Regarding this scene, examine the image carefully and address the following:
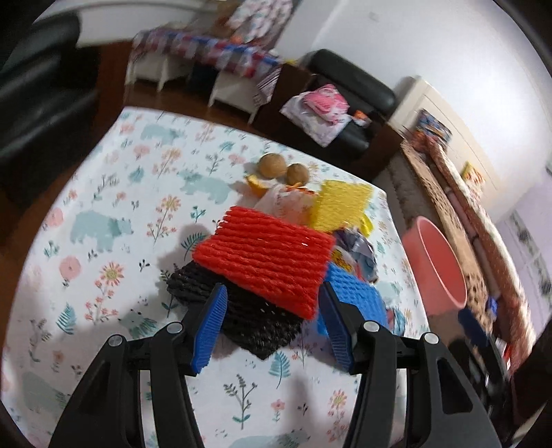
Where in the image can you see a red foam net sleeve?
(266, 260)

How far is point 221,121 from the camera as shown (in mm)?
1284

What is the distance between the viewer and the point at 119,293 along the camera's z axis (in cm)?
12.8

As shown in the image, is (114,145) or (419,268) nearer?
(114,145)

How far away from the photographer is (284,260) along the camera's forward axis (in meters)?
0.14

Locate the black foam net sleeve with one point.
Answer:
(242, 317)

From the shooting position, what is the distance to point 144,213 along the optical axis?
0.578 feet

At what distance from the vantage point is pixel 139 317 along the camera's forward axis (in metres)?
0.13

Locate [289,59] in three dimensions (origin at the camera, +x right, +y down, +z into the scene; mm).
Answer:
(134, -1524, 1392)

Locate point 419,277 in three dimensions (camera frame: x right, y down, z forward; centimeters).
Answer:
(25.7, 7.7, 30.7)

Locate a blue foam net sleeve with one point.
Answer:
(355, 293)

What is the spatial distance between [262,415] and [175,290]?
119 millimetres

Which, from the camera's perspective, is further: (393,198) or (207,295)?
(393,198)

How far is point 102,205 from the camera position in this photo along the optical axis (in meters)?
0.16

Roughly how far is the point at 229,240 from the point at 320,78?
1.74 meters

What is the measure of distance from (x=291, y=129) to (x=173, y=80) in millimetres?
1290

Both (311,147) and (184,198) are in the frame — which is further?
(311,147)

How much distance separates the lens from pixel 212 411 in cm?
10.7

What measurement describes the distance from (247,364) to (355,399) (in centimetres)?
11.7

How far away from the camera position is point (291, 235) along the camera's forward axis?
15.3 cm
